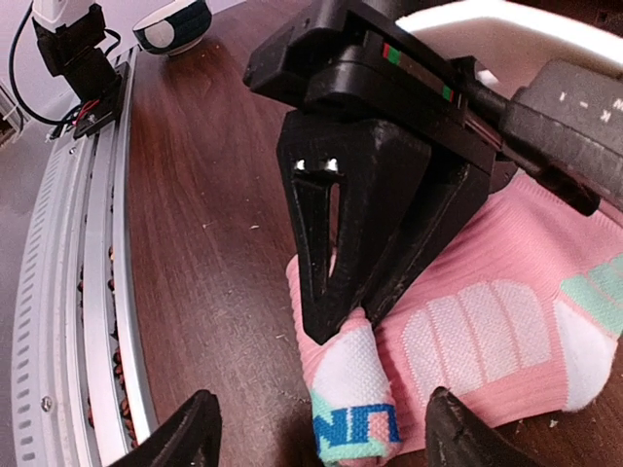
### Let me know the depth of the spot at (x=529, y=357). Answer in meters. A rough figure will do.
The camera is 0.10 meters from the spot at (x=529, y=357).

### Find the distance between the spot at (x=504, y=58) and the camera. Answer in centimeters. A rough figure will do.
Roughly 7 centimeters from the viewpoint.

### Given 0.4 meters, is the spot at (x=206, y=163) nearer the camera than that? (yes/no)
Yes.

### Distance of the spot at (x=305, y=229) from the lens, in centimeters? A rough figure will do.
The camera is 12 centimeters from the spot at (x=305, y=229).

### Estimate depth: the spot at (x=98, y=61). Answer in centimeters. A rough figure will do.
It's about 32 centimeters away.

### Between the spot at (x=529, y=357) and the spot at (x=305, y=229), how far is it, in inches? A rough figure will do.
Close to 4 inches.

